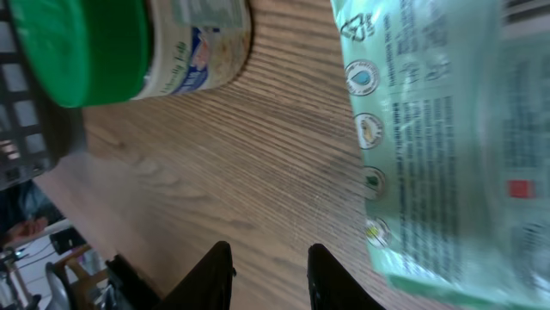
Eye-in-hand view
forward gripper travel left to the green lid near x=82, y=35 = 1.1 inches
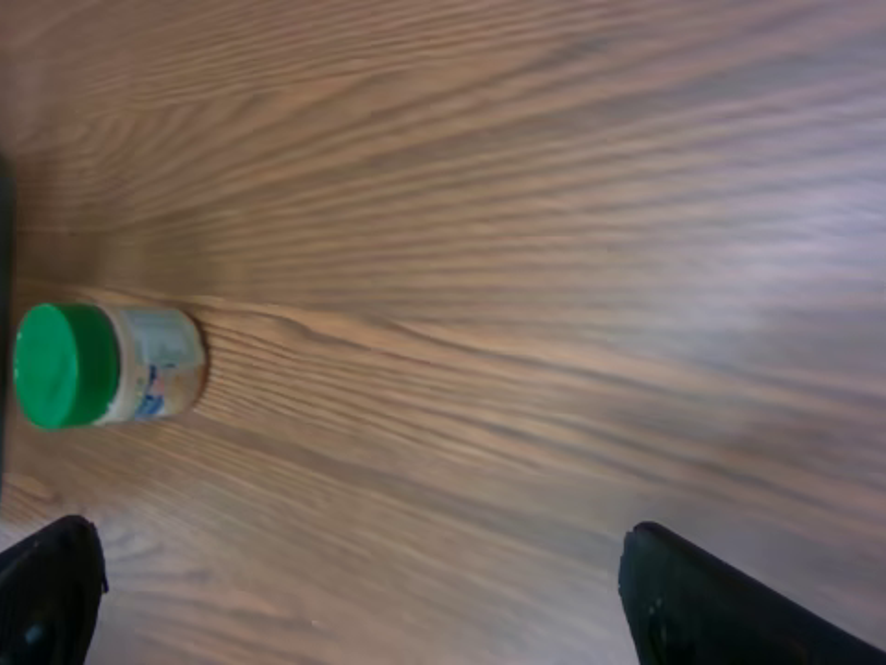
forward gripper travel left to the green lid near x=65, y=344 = 7.7 inches
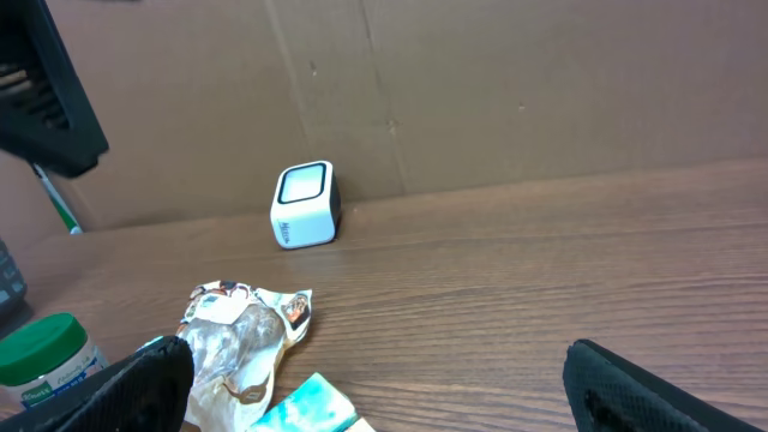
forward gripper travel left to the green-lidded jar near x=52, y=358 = 6.9 inches
